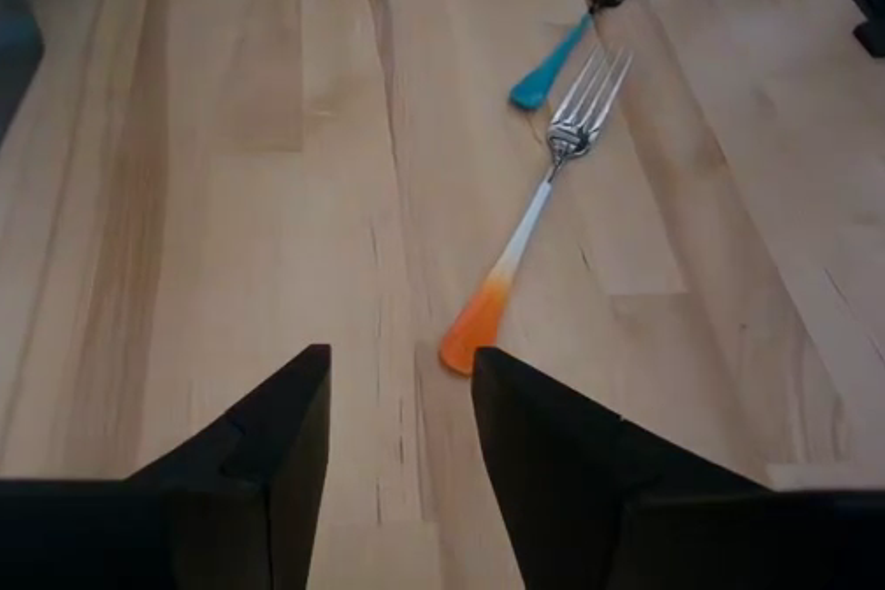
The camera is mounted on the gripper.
The lateral offset of the orange-handled fork at (482, 316) from the gripper fingertips is 4.3 cm to the right.
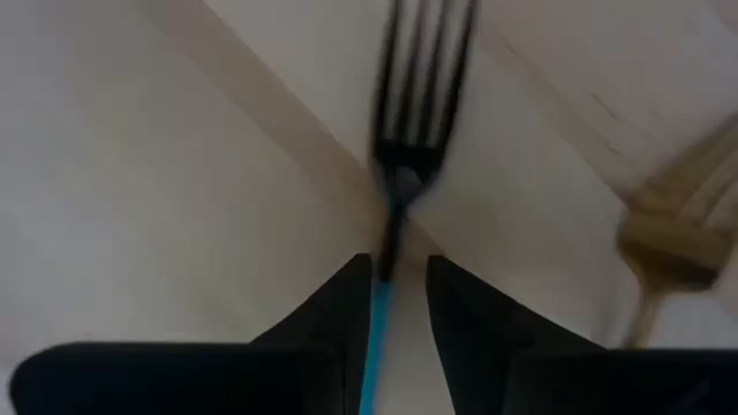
The lateral offset of the gold fork at (675, 236) from the gripper fingertips is 7.5 cm to the right.
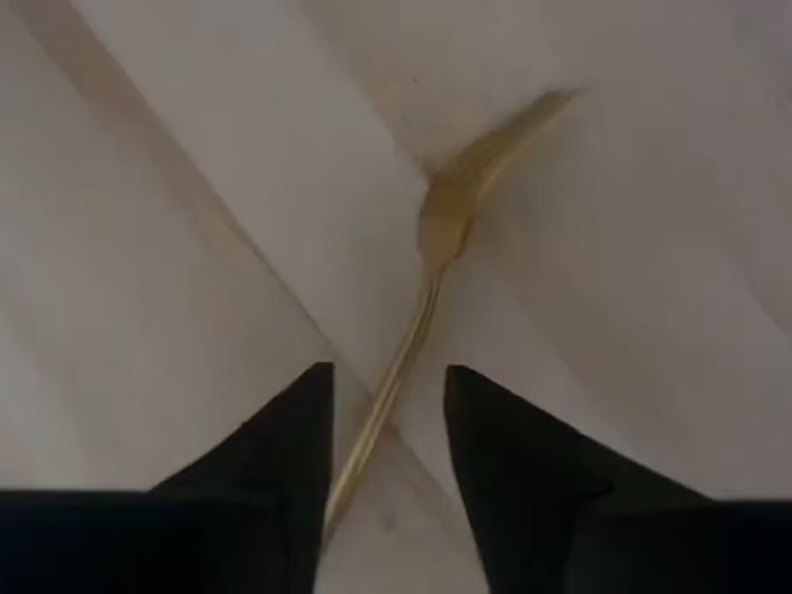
The lateral offset of the thin gold fork at (438, 247) from the gripper fingertips is 1.3 cm to the right.
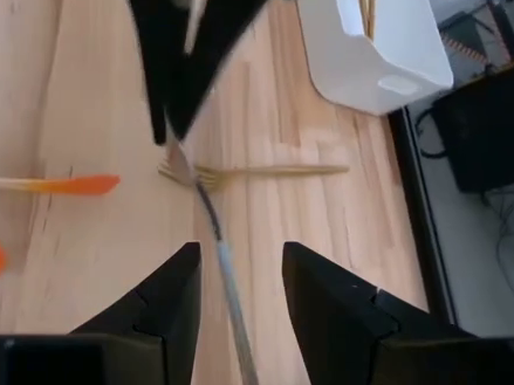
The lateral offset of the gold fork at (264, 172) from the gripper fingertips is 3.5 cm to the right.
